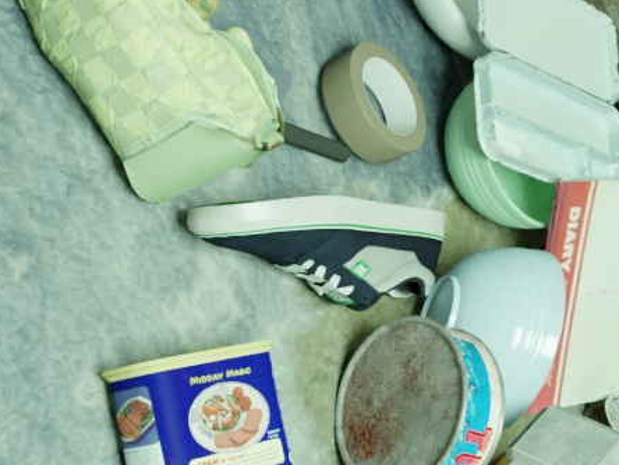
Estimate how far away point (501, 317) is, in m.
0.971
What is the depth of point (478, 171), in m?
1.081
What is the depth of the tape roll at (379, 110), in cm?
102.3
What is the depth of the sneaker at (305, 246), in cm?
93.0
